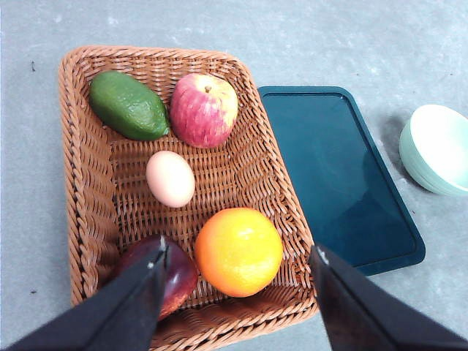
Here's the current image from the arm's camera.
Input: If the apple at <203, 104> is towed to the right on screen, is it being pulled toward the green fruit at <122, 102>?
Output: no
Input: In a pixel editor, which arrow, right or left, would you hold to drag a marker placed on the green fruit at <122, 102> over to the orange at <238, 244>?
Output: right
